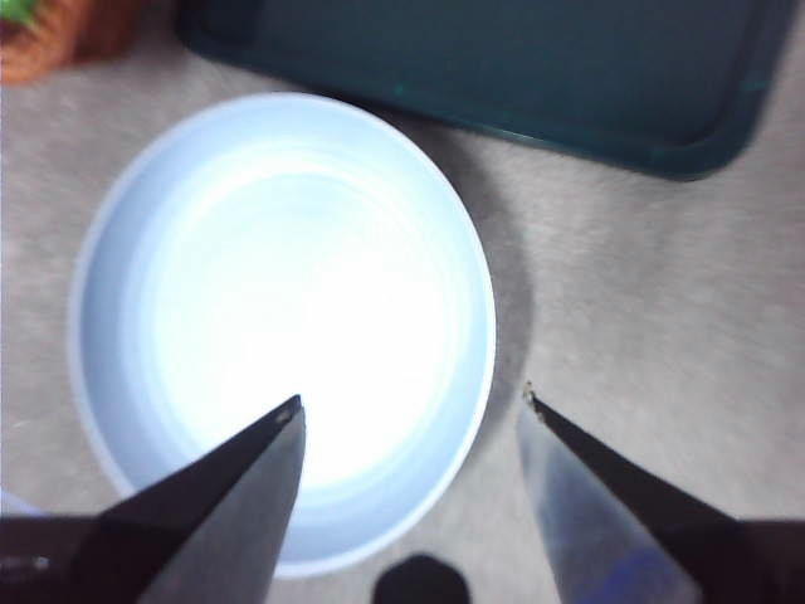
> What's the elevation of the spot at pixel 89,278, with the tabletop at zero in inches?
1
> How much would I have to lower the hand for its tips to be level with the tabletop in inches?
4
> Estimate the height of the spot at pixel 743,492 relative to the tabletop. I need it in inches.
0
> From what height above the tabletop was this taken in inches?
9
